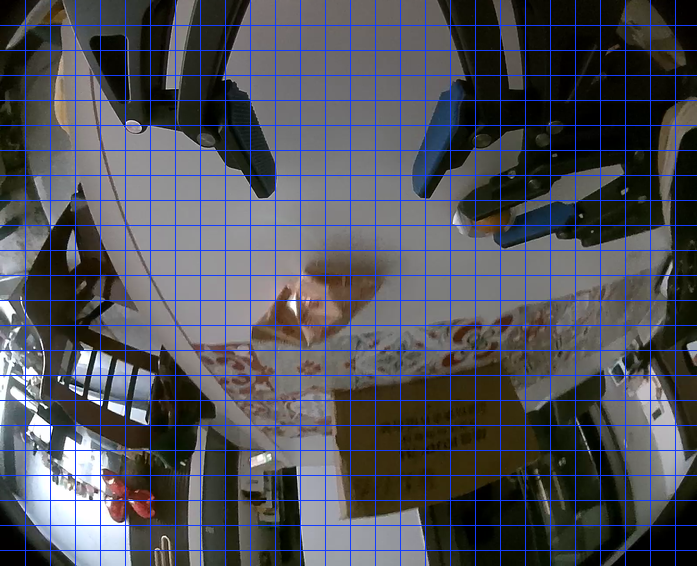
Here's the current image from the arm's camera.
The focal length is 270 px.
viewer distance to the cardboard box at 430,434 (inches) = 9.1
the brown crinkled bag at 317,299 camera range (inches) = 5.9
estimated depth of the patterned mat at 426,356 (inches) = 10.3
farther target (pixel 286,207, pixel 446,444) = pixel 446,444
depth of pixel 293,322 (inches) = 6.3
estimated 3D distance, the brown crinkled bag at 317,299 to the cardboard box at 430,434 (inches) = 8.2
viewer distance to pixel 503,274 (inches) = 7.9
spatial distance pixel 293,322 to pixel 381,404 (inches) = 6.9
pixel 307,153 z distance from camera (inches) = 5.2
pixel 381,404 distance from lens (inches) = 10.5
